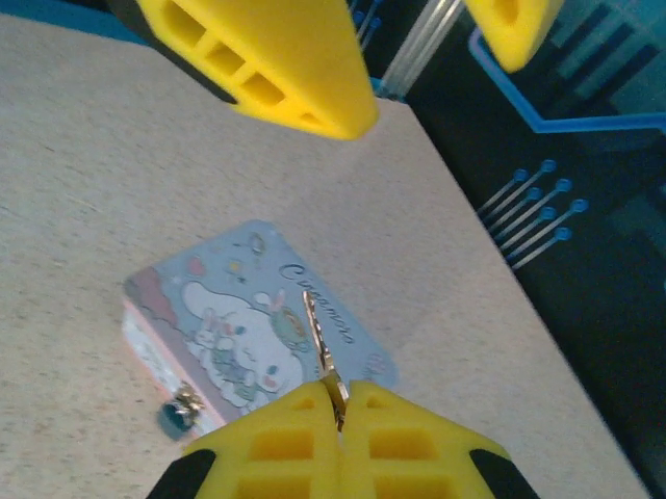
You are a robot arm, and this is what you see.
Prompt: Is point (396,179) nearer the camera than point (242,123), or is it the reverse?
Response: point (242,123)

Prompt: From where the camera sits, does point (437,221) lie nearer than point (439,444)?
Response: No.

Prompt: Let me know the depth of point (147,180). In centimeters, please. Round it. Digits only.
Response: 41

